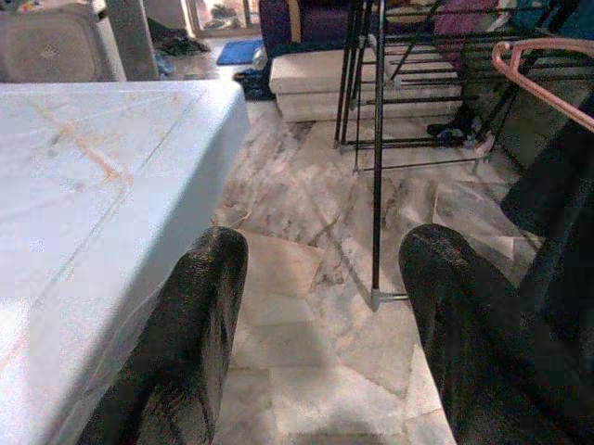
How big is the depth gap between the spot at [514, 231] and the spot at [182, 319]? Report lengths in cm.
Roughly 109.7 centimeters.

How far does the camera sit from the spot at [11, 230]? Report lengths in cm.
Roughly 19.5 centimeters.

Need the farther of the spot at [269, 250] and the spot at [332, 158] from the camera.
The spot at [332, 158].

